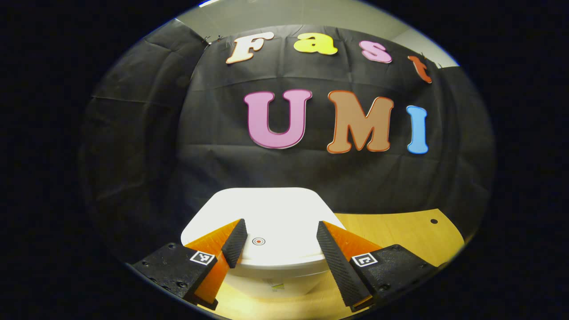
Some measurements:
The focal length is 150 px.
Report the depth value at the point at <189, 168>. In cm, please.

68.5

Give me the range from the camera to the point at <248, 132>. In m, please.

0.646

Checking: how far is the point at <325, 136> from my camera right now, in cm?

58.4

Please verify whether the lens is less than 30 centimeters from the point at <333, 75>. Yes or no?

no

